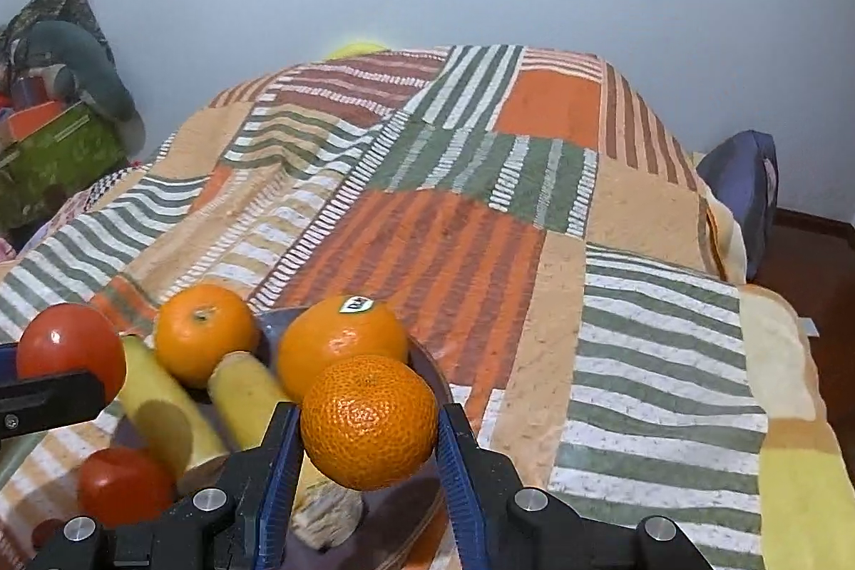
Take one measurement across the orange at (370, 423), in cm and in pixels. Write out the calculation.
True span ≈ 3.5 cm
Endpoints: (348, 358), (391, 484)
Apparent span = √((391 - 348)² + (484 - 358)²) = 133 px
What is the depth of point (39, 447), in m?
0.236
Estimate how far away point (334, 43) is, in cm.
112.9
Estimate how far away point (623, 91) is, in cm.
45.8
